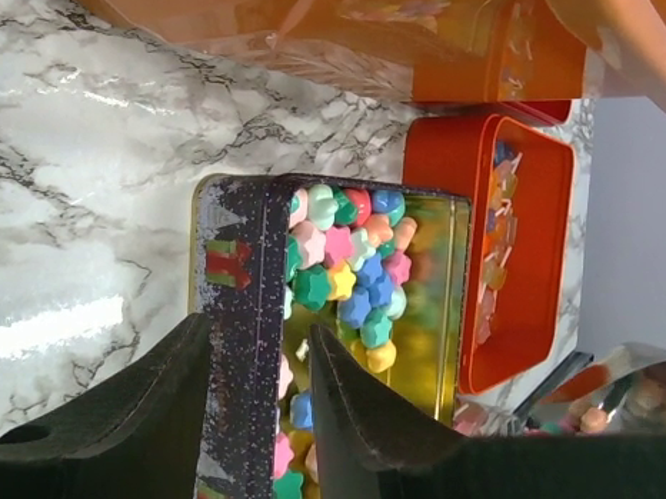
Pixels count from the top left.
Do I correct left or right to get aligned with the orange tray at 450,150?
I'd say right.
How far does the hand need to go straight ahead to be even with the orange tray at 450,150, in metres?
About 0.202 m, forward only.
